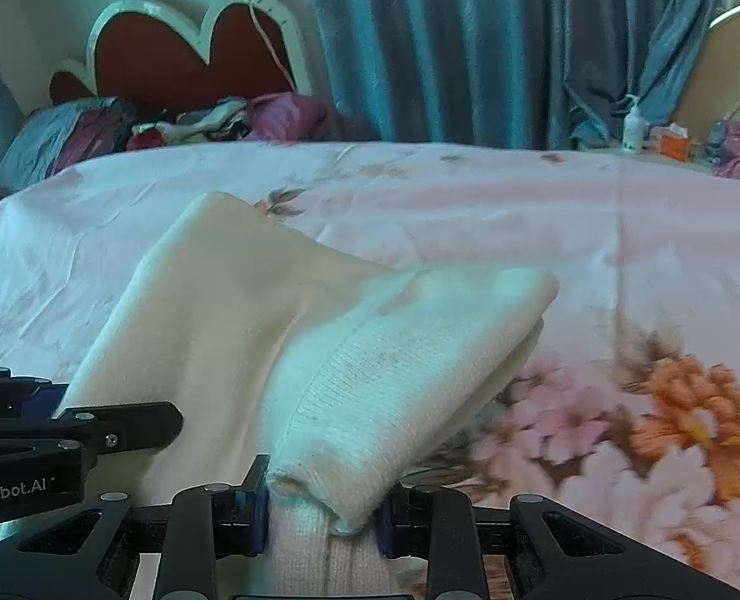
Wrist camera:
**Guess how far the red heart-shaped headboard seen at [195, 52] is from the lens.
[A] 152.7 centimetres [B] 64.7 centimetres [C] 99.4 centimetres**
A

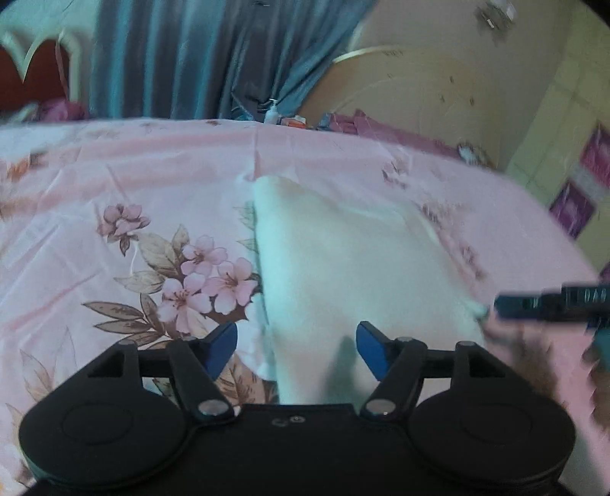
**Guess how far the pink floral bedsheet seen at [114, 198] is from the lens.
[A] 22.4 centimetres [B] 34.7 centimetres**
A

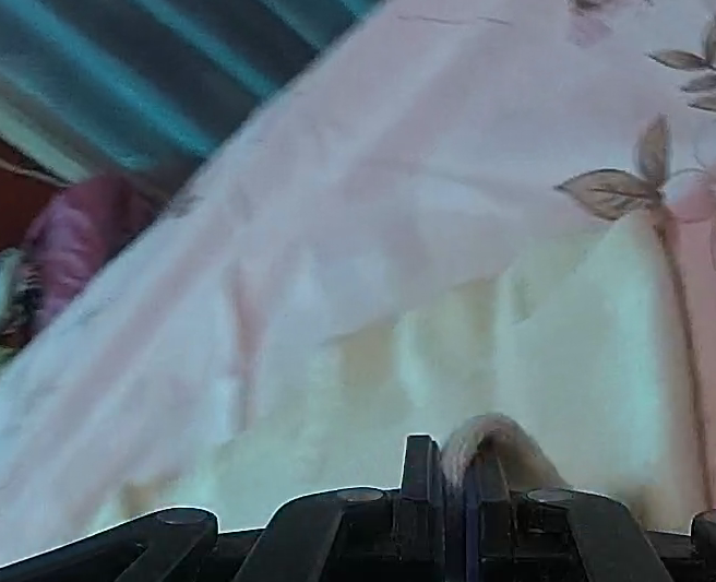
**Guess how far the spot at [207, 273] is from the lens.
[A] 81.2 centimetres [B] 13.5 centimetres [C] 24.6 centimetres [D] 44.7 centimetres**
D

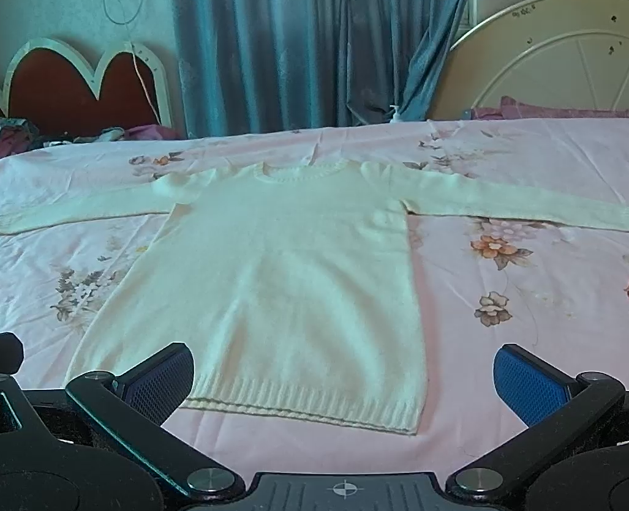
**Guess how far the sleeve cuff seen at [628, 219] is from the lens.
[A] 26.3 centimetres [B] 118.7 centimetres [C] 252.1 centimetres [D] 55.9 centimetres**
D

